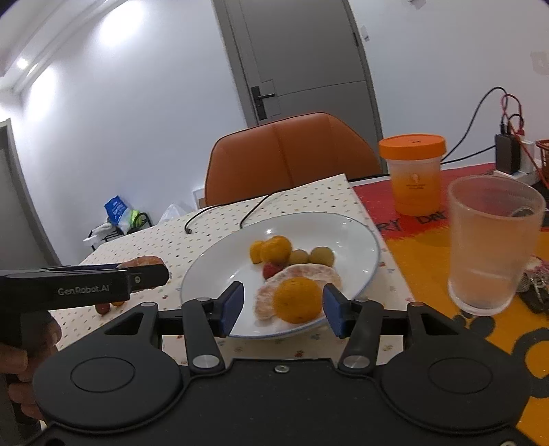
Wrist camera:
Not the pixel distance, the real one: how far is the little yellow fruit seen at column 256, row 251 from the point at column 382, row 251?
approximately 0.149 meters

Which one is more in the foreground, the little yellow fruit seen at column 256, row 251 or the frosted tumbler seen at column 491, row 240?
the frosted tumbler

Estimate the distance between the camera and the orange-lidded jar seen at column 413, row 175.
approximately 0.306 meters

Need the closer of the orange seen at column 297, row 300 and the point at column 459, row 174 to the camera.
the orange seen at column 297, row 300

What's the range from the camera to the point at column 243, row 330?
approximately 0.216 meters

